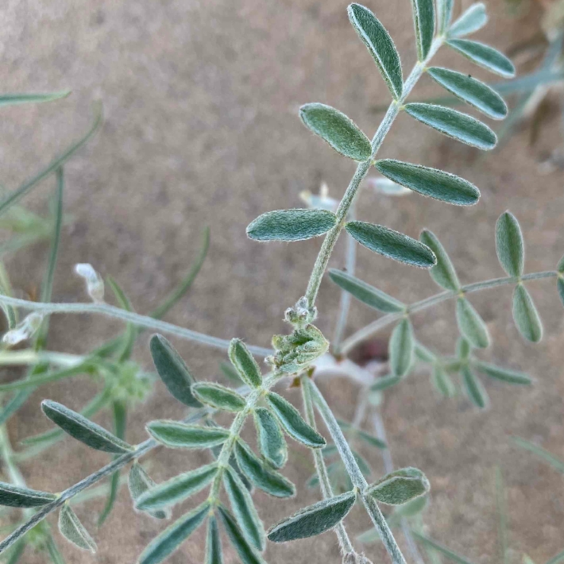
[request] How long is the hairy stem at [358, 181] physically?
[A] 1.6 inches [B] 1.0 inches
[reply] A
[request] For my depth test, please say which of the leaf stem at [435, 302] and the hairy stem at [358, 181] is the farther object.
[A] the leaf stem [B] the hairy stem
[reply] A
